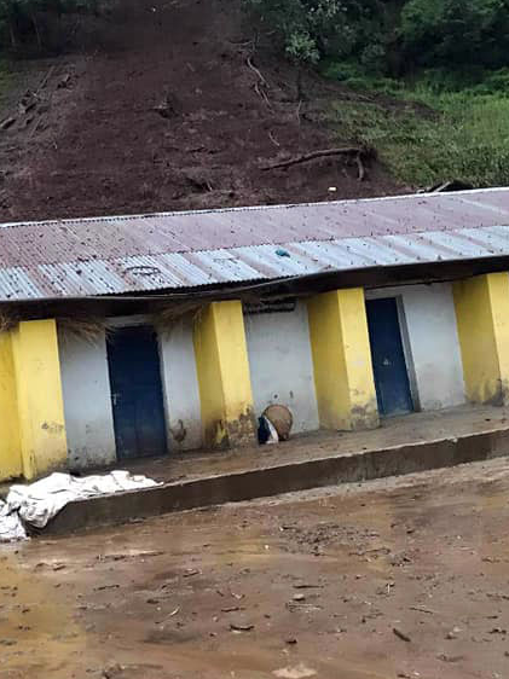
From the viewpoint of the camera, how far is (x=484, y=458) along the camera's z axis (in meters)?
11.2

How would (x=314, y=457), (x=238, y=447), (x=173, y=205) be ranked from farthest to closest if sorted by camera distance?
(x=173, y=205)
(x=238, y=447)
(x=314, y=457)

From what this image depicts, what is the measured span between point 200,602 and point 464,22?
3777 cm

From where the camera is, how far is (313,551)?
7.36m

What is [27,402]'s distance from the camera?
11.2 meters

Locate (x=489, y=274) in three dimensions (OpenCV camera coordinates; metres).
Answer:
(3.73, -1.05, 14.31)

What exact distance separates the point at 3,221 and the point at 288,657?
20.1m

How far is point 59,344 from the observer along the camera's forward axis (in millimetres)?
12532

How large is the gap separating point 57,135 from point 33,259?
1730 centimetres

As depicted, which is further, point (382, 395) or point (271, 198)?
point (271, 198)

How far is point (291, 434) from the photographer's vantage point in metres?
13.6

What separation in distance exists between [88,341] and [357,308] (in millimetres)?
4048

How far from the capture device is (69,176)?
26.1 meters

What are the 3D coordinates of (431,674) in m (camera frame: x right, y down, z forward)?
(0.88, 1.67, 4.71)

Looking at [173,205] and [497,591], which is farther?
[173,205]

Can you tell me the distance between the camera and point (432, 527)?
25.8 feet

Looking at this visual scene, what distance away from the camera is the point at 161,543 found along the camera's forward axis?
8.20 meters

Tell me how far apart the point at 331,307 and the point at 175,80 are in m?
23.3

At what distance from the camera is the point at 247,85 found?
112 ft

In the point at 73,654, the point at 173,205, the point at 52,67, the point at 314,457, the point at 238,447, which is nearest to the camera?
the point at 73,654

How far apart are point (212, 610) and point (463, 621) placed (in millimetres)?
1598

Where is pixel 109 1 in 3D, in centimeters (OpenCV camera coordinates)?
(-702, -1639, 4103)
